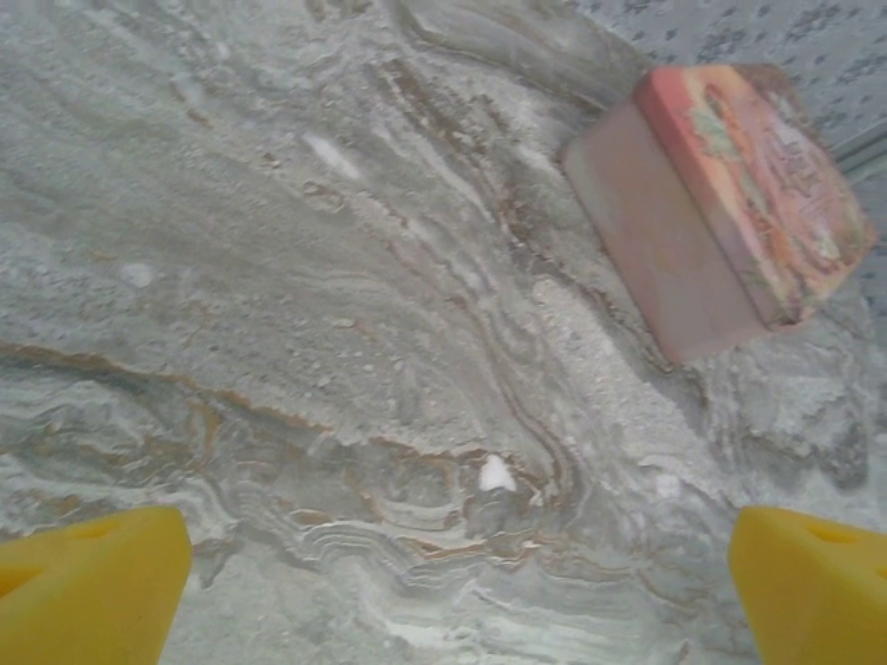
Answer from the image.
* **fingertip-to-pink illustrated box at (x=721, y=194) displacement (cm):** 15.4 right, 0.9 up, 25.2 forward
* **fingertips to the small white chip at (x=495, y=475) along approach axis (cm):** 14.1
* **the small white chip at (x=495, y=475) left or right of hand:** right
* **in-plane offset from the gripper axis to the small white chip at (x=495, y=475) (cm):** 1.9 right, 10.6 down
